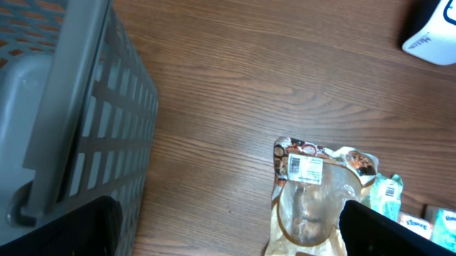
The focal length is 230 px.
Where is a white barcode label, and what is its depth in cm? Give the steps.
Location: (304, 170)
Edges: (287, 166), (321, 171)
Size in the image = √((321 − 287)² + (171 − 166)²) = 34 px
True size ≈ 4.8 cm
Distance = focal length × true size / size in the image = 230 × 4.8 / 34 = 32.5 cm
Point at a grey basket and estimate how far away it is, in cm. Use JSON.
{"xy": [80, 95], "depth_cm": 10.0}
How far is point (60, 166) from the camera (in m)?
0.097
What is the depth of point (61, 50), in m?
0.100
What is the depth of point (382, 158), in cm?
38.0
